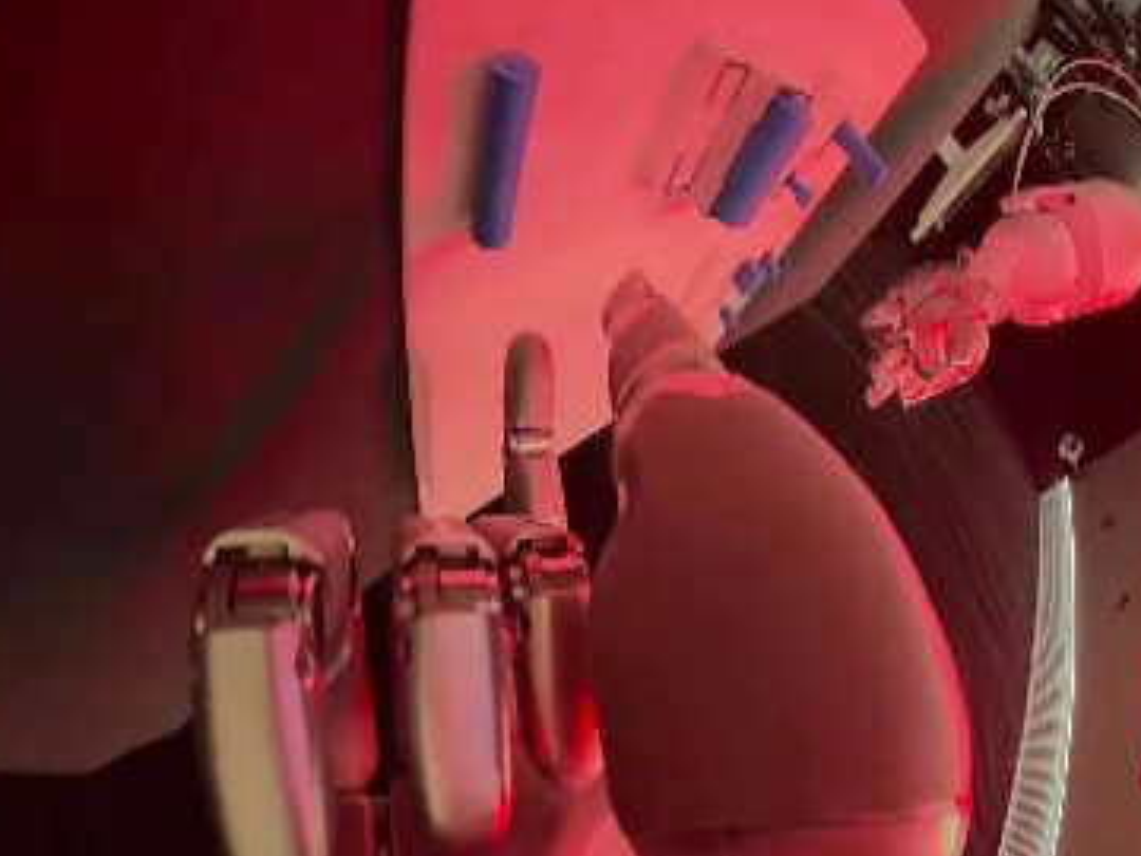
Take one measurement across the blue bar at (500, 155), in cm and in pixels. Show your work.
Actual span ≈ 5.3 cm
Opposite edges: (488, 249), (515, 54)
Apparent span = √((515 − 488)² + (249 − 54)²) = 197 px
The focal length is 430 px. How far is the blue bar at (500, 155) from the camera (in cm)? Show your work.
Distance = focal length × actual span / apparent span = 430 × 5.3 / 197 = 11.6 cm
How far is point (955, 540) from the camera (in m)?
1.325
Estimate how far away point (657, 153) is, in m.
0.176
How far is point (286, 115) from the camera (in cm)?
7.4
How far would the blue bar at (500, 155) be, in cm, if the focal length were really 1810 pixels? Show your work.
Distance = focal length × actual span / apparent span = 1810 × 5.3 / 197 = 48.7 cm
